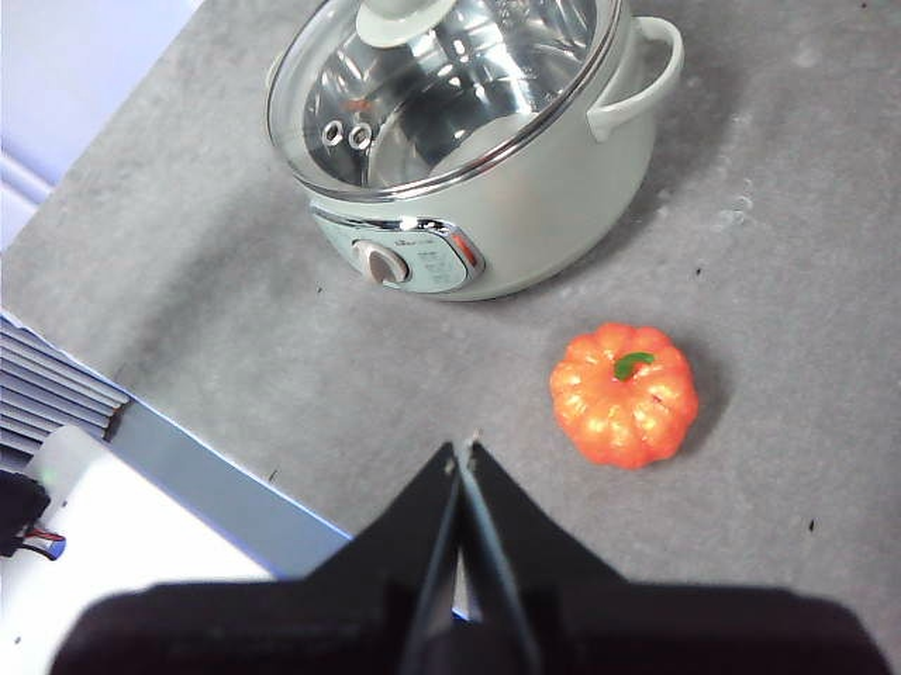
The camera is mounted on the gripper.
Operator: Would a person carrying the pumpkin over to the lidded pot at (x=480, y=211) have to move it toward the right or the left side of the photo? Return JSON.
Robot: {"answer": "left"}
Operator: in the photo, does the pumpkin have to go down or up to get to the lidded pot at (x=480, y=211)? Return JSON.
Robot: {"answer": "up"}
